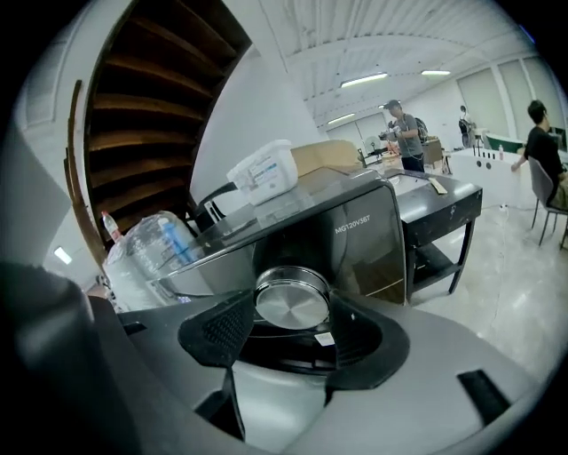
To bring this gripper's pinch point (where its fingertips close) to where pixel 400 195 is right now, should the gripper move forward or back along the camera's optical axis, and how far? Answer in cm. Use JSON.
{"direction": "forward", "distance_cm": 50.1}

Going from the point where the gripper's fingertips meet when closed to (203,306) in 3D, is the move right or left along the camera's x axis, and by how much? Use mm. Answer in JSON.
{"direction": "left", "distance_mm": 39}

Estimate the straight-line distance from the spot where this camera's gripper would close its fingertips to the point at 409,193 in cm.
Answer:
84.2

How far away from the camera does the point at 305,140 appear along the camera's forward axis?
1.337 metres

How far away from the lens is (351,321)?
0.200 feet

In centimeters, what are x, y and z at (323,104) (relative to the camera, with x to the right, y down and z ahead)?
(99.1, -360.4, 311.0)

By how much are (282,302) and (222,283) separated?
2.91 inches

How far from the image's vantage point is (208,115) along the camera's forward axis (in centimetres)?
109.7

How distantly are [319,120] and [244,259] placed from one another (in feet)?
19.831

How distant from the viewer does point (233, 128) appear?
1229mm

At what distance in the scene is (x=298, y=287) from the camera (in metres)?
0.082

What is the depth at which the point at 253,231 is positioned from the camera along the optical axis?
112 mm

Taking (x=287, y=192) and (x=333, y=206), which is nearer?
(x=333, y=206)

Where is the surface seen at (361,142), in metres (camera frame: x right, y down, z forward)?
(3.270, -3.792, 5.117)

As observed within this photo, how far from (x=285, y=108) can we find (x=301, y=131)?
0.304 meters

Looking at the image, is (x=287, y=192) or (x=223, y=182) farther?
(x=223, y=182)

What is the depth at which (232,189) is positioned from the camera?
1053 mm

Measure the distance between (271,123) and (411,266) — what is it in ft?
5.491

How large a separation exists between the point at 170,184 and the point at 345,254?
6.340ft

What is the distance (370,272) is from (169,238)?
17.72 inches

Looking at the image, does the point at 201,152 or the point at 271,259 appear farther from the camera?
the point at 201,152

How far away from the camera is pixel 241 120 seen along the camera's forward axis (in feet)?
3.916

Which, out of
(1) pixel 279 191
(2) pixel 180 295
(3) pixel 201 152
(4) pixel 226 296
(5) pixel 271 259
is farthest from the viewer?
(3) pixel 201 152

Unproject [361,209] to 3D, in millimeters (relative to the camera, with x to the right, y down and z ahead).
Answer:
(47, -11, 81)

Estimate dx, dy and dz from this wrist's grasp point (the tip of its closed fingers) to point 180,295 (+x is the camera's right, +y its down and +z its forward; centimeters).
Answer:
(-12.8, 3.4, 2.0)

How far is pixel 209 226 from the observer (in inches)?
44.61

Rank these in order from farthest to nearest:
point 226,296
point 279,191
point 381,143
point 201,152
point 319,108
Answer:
point 381,143 > point 319,108 > point 201,152 > point 279,191 > point 226,296
